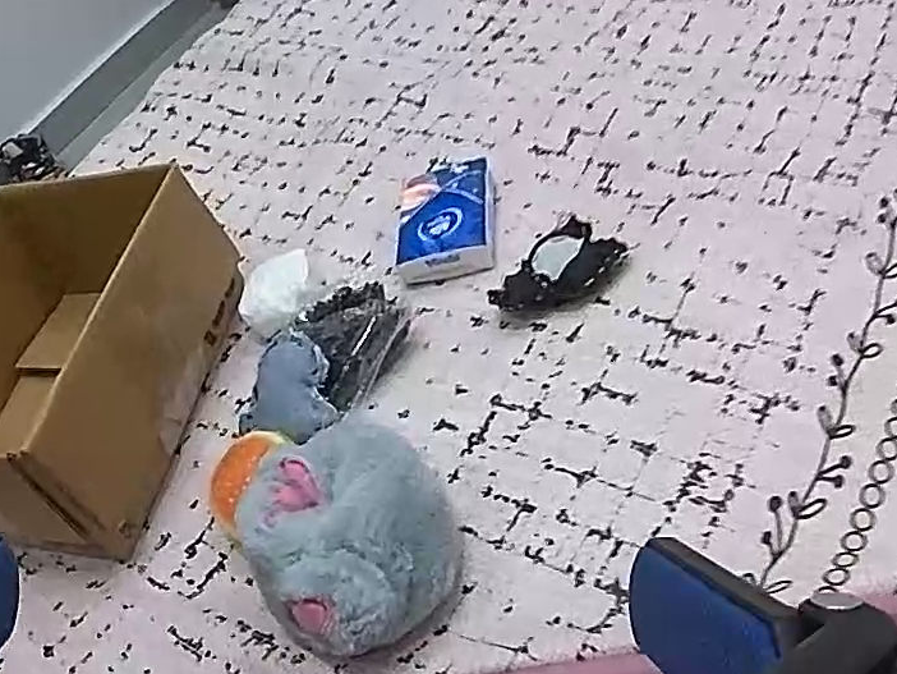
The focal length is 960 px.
Prompt: After img = np.fliplr(img), which side of the blue tissue pack is the white wad on, left or right?
(A) left
(B) right
Response: B

Prompt: Which side of the blue tissue pack would I tap, left or right as seen in the image, to move it farther from the white wad?
(A) left
(B) right
Response: A

